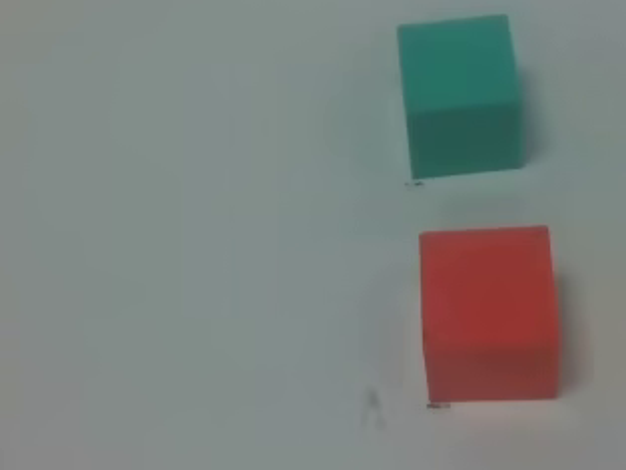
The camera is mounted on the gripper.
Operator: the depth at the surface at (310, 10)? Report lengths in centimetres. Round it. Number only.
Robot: 47
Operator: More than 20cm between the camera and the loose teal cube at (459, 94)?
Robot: Yes
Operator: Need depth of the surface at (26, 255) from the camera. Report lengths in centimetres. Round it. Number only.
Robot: 42
